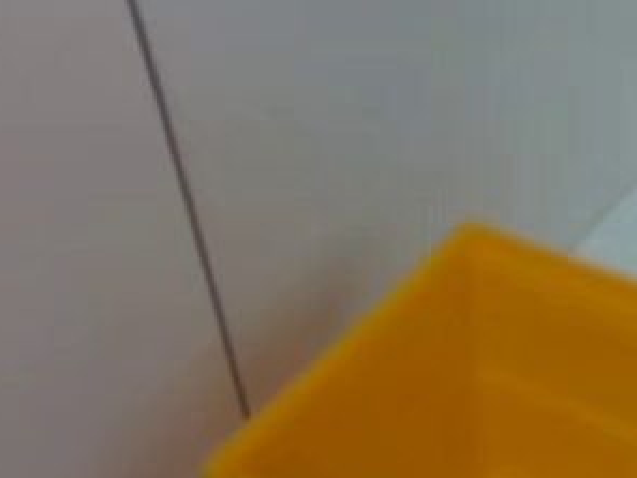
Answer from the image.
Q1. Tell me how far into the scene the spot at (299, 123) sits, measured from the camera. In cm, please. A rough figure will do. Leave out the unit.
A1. 45

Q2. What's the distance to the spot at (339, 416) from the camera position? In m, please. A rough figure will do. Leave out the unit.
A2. 0.43

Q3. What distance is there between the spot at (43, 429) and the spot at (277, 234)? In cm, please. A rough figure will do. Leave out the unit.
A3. 11

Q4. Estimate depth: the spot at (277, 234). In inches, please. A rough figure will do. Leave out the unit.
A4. 18

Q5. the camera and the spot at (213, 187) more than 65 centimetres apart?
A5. no

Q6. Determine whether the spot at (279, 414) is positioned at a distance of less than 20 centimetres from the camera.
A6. no

